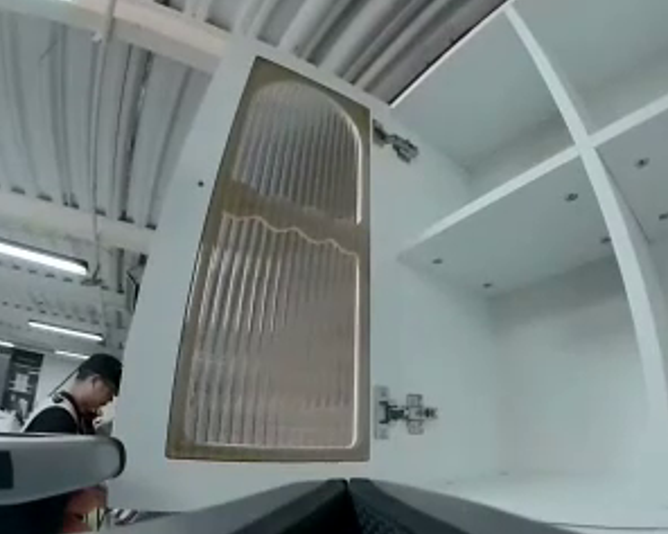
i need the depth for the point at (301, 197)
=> 0.433 m
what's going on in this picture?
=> a low-angle view of an open white cabinet with a ribbed panel in its door, in a workshop-like space with a person in a dark cap off to the left.
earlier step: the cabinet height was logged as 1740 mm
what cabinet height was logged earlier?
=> 1740 mm
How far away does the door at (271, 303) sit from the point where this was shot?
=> 0.358 m
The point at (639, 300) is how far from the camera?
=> 0.193 m
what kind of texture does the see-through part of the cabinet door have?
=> vertical ribs
